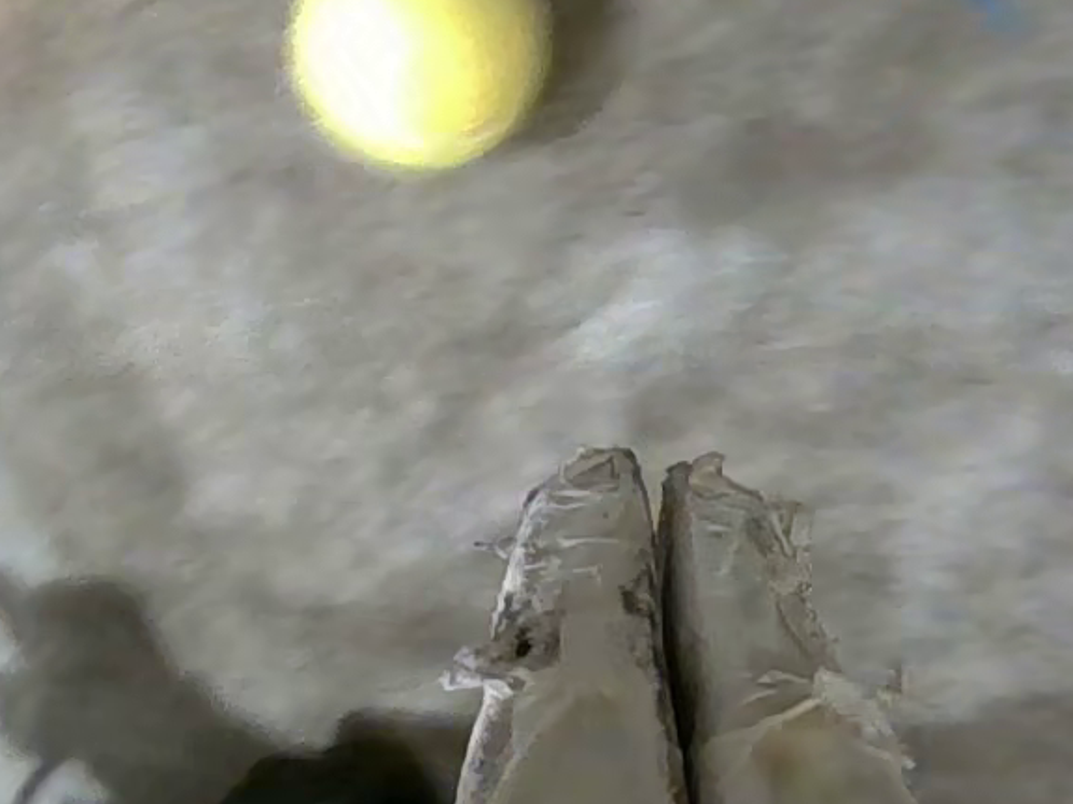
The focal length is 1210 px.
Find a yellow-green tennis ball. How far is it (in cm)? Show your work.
Position in the image: (422, 17)
Edges: (293, 12), (545, 63)
Size in the image = sqrt((545 - 293)**2 + (63 - 12)**2) = 257 px
True size ~ 6.8 cm
Depth = focal length * true size / size in the image = 1210 * 6.8 / 257 = 32.0 cm
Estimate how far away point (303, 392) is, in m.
0.439
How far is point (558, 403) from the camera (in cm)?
40.7
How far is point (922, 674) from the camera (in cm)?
41.4
